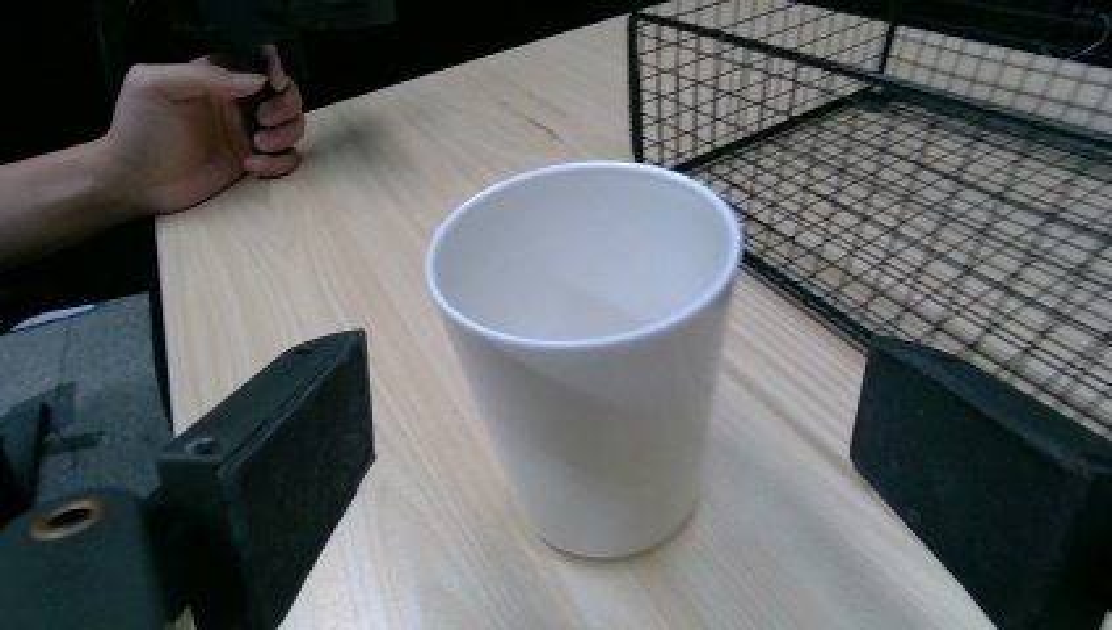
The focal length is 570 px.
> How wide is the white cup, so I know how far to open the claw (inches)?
Just about 2.5 inches.
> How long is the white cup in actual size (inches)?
That's around 4.5 inches.
